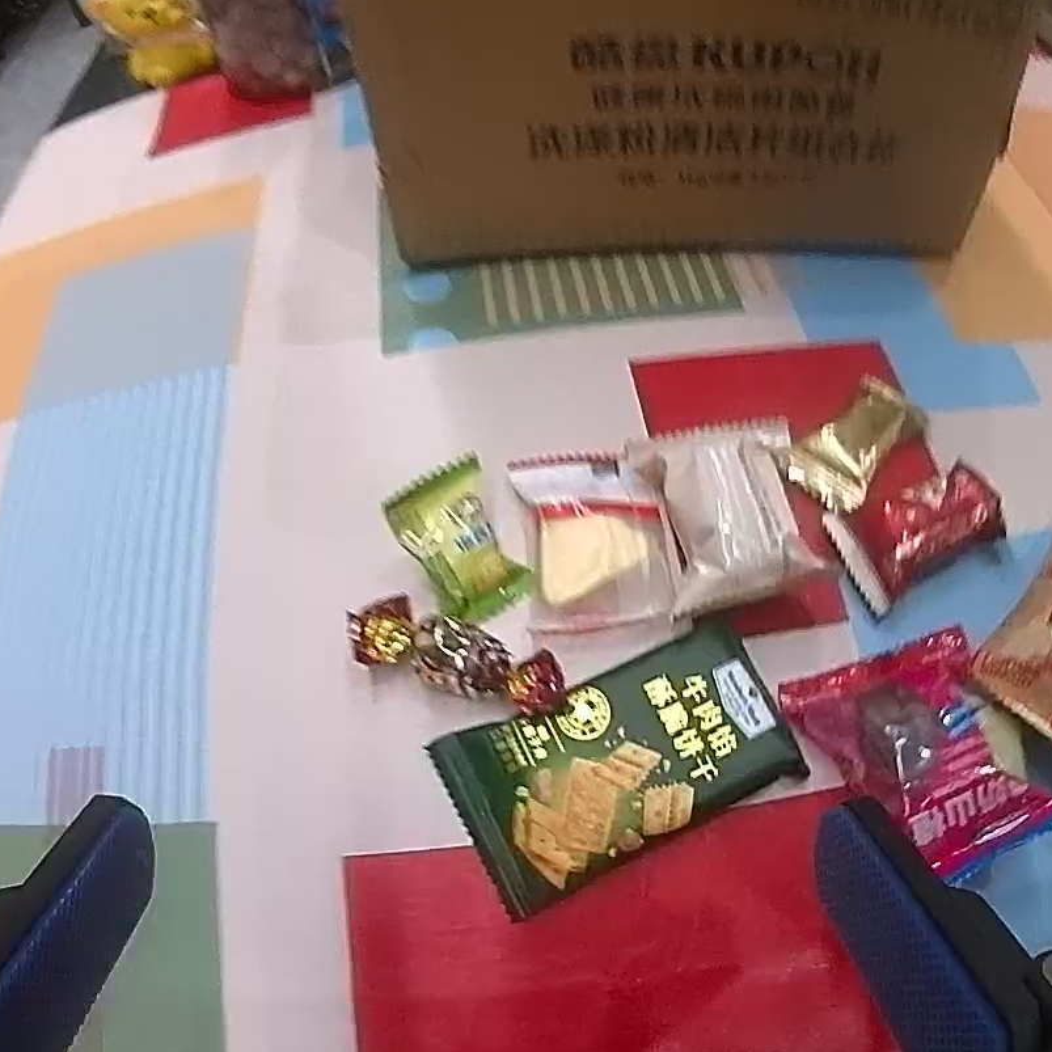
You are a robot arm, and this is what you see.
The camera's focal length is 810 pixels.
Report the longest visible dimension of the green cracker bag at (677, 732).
3.3 inches
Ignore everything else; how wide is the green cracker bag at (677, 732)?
1.8 inches
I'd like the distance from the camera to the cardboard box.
7.8 inches
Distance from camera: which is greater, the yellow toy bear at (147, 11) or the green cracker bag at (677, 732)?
the yellow toy bear
